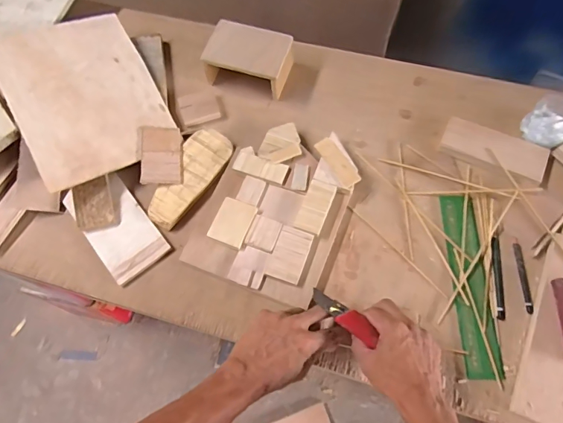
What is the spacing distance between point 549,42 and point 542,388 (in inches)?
31.08

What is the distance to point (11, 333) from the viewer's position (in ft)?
4.292

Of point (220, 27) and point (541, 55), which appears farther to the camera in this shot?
point (541, 55)

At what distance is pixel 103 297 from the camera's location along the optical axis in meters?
0.582

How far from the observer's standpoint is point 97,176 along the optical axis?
60.2cm

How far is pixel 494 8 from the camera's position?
93.4 centimetres

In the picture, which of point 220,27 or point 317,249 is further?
point 220,27

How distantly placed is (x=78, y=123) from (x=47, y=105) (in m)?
0.053

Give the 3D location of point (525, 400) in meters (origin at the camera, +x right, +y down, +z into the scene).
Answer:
(0.293, 0.227, 0.498)

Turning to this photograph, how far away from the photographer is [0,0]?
0.745 m

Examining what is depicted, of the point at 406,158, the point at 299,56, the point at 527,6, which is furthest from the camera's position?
the point at 527,6

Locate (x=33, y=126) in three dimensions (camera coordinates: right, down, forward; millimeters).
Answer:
(-365, -124, 609)

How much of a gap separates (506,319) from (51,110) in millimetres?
709

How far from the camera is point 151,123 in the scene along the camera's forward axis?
650mm

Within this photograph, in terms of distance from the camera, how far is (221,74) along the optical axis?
704mm

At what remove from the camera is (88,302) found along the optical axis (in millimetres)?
1066

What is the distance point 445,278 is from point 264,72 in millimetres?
412

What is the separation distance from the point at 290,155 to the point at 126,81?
11.68 inches

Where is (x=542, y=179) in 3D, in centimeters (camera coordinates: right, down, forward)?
(38.0, -4.7, 60.3)

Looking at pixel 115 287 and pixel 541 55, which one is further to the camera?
pixel 541 55

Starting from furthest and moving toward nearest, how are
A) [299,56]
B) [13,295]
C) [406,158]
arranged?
[13,295] → [299,56] → [406,158]

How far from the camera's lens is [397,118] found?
671 millimetres

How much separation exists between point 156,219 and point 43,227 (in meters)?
0.178
